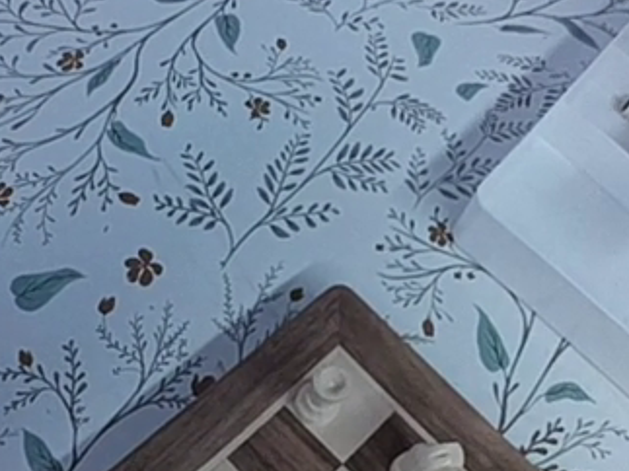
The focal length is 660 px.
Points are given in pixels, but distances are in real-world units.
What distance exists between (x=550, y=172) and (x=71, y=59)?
0.270 m

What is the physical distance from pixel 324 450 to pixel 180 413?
0.178 ft

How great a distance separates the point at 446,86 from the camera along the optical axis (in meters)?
0.374

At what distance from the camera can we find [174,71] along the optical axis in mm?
344

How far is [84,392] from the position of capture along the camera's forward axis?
25.4 cm

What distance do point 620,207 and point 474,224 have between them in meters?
0.104

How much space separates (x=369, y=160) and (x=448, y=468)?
0.573 feet

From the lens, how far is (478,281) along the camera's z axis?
312mm

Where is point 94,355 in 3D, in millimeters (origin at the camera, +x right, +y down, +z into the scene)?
(-91, 49, 262)

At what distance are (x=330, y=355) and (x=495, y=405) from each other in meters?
0.085

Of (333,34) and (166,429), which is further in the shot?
(333,34)

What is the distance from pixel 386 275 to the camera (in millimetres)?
305

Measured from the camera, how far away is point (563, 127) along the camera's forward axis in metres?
0.331

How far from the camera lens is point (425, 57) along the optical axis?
0.383 meters

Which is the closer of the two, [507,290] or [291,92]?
[507,290]

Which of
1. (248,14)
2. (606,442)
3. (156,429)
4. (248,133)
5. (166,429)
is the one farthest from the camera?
(248,14)

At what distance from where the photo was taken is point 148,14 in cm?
36.2

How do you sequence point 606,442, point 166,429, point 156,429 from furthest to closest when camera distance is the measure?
point 606,442 > point 156,429 > point 166,429

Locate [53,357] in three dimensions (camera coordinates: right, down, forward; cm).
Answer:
(-10.8, 4.9, 25.8)

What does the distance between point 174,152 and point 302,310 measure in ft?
0.331

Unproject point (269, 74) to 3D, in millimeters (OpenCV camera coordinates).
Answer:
(-25, -87, 353)

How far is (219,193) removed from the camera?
310mm
